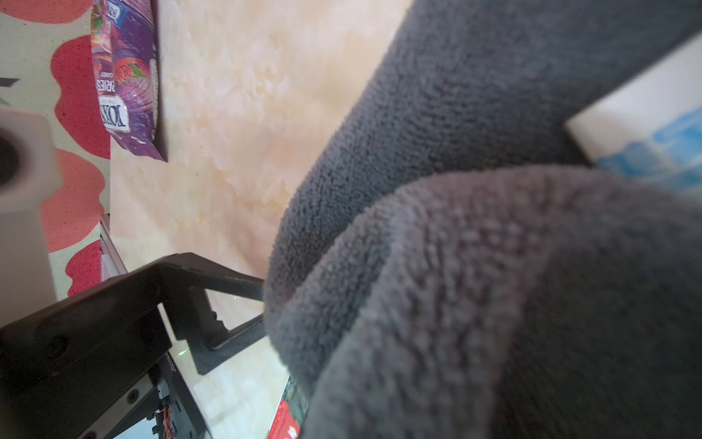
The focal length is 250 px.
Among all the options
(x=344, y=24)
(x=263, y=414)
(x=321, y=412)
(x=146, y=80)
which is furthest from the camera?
(x=146, y=80)

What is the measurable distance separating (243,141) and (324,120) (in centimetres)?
7.5

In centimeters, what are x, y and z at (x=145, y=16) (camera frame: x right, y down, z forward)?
(-18.4, -16.5, 21.9)

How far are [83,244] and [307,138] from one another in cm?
52.9

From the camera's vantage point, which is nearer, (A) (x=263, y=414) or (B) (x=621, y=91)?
(B) (x=621, y=91)

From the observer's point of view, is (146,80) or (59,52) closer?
(146,80)

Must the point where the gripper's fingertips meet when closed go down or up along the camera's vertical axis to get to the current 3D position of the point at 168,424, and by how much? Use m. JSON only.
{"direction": "down", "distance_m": 0.170}

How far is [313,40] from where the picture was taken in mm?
132

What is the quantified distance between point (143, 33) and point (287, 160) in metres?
0.201

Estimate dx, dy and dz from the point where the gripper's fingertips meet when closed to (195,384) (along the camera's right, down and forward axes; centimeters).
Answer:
(-16.8, 12.0, 16.9)

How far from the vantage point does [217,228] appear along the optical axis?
20.8cm

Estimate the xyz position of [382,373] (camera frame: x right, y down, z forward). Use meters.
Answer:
(0.006, 0.026, 0.044)

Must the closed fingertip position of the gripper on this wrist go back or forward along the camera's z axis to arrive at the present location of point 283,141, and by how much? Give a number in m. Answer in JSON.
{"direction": "forward", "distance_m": 0.058}

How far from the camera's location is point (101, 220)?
1.390 feet

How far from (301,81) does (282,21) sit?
0.037 metres

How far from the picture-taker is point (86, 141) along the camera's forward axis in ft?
1.218

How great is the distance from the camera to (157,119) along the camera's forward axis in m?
0.254

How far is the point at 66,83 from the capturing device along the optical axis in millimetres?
333

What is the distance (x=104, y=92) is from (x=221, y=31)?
17.4 centimetres

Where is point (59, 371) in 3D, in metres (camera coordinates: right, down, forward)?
(-0.097, 0.048, 0.081)

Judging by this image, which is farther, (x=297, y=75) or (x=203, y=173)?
(x=203, y=173)

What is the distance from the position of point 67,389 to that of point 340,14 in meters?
0.178

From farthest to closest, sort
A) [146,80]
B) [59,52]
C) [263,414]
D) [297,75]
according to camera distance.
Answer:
[59,52], [146,80], [263,414], [297,75]

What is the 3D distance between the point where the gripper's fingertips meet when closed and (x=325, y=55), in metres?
0.134

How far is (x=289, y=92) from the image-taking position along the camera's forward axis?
0.479ft

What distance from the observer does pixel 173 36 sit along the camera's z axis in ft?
0.717

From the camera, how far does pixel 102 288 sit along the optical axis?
0.095 meters
